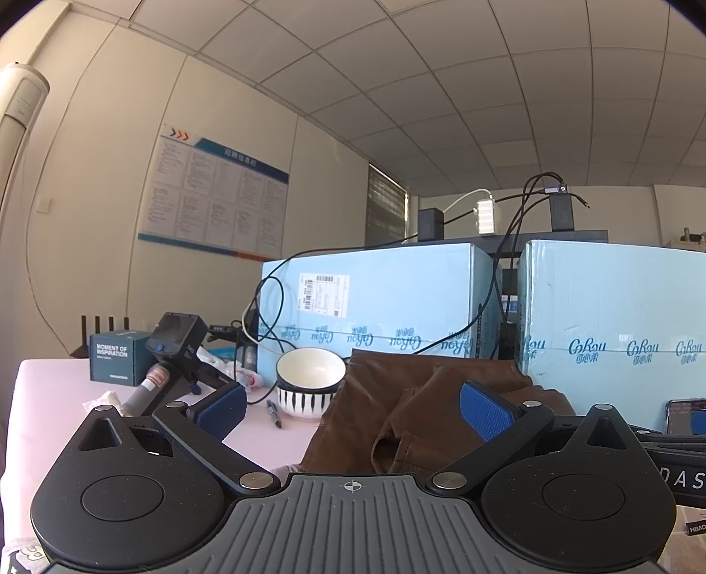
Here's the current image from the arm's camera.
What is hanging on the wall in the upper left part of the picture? A poster board with printed text
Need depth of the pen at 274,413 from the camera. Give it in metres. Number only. 0.48
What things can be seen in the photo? There are large light blue boxes, a bowl, a pen, brown fabric, black cables, a small dark teal box, a wall poster and a black gripper.
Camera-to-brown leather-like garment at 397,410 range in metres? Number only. 0.27
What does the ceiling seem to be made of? Square panels or tiles
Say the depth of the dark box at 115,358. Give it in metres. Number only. 0.51
